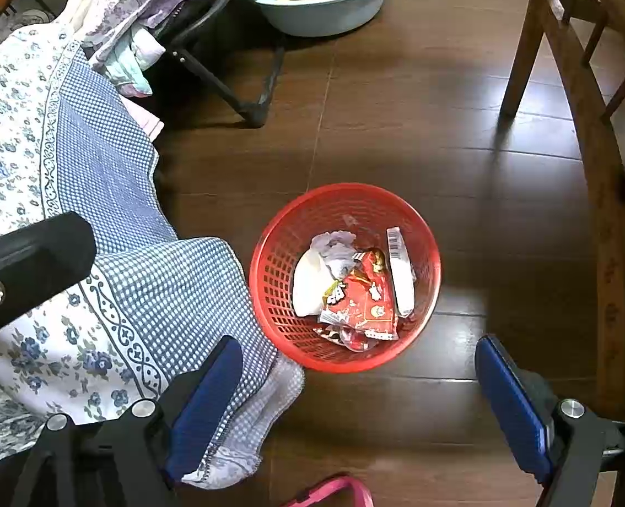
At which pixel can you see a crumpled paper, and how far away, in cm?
[334, 246], 43.6 cm

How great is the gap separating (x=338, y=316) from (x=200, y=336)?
157mm

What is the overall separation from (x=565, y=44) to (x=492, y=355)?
0.38m

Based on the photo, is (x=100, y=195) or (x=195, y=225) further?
(x=195, y=225)

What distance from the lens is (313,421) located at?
0.50 m

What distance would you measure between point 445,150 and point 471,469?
1.800ft

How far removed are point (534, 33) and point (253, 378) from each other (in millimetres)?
601

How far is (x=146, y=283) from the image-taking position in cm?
26.2

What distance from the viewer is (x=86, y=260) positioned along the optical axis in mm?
76

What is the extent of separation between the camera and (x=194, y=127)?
754 mm

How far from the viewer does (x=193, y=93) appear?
2.620ft

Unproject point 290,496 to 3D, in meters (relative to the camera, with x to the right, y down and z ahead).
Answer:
(-0.052, 0.408, 0.465)

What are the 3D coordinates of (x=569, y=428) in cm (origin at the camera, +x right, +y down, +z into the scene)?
(6.0, 4.3, 5.6)

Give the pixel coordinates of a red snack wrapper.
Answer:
(365, 301)

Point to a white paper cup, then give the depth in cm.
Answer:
(307, 285), 44.6 cm

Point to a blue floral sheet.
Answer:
(1, 139)

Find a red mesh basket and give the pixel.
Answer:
(337, 359)

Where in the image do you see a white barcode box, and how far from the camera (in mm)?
[400, 268], 378 mm

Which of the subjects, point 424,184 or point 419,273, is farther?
point 424,184

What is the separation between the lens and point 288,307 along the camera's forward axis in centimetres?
43.5

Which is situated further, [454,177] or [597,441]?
[454,177]

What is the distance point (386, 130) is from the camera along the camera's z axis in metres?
0.60

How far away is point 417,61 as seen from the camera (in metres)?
0.64
